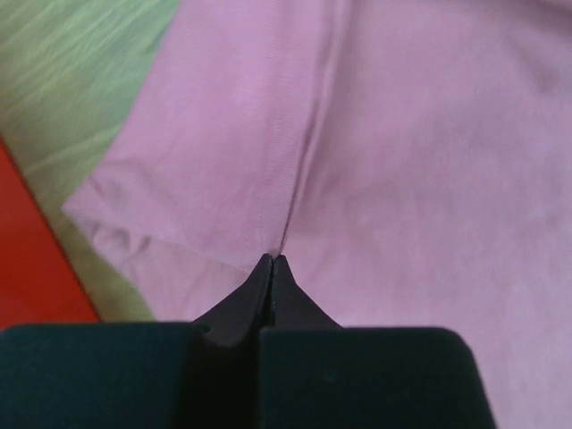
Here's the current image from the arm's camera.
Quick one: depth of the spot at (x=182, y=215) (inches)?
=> 8.1 in
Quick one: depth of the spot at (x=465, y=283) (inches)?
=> 7.4 in
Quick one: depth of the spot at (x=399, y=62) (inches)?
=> 6.5 in
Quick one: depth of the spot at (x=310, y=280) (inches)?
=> 8.1 in
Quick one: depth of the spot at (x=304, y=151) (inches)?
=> 7.2 in
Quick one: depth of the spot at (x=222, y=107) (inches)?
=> 7.3 in
